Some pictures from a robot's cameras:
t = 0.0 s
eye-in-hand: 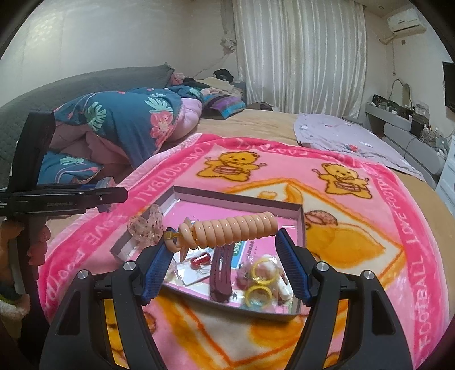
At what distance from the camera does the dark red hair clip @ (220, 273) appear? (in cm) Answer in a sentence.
Its depth is about 23.5 cm.
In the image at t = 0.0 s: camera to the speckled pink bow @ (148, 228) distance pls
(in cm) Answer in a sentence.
I'd say 30.2 cm.
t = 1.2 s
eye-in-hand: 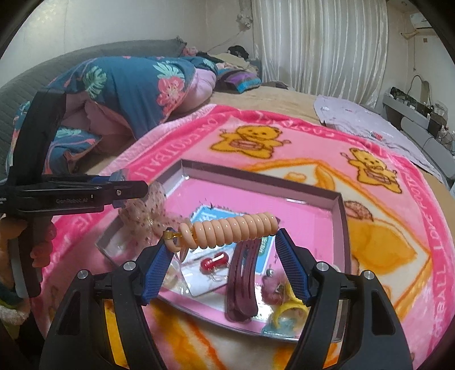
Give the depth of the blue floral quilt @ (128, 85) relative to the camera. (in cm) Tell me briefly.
About 36.6 cm from the camera.
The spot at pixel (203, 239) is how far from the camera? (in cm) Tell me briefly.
9.9 cm from the camera.
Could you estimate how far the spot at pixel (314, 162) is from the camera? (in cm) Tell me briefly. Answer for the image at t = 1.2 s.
Roughly 38.2 cm from the viewpoint.
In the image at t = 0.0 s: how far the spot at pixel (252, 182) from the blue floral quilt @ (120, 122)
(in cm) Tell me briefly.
Straight line: 45.2 cm.
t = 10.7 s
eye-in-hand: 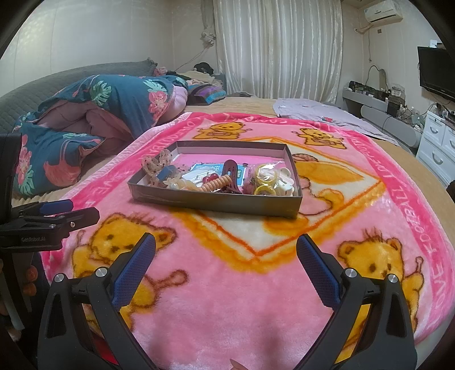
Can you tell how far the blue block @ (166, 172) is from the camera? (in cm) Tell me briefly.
About 31.1 cm.
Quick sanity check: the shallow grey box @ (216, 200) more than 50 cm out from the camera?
no
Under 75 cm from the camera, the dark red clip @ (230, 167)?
yes
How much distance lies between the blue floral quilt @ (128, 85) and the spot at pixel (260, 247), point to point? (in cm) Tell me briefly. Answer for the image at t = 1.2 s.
About 50.2 cm apart.
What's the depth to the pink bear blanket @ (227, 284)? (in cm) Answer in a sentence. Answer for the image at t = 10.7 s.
The depth is 17.0 cm.
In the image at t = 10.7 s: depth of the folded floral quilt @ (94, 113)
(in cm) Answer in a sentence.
The depth is 50.4 cm.
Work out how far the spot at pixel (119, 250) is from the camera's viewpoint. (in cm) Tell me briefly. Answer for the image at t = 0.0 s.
About 25.7 cm.
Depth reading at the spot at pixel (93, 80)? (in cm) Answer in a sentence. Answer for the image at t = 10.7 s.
I'd estimate 40.3 cm.
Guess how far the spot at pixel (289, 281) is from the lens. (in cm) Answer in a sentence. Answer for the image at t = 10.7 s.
I'd say 16.6 cm.
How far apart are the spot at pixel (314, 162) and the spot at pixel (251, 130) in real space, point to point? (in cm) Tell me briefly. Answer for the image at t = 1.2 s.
22.6 cm
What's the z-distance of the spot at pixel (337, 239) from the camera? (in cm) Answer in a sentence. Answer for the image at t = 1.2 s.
That's 20.5 cm.
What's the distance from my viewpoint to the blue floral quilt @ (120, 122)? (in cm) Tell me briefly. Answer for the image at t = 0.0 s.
45.3 cm.
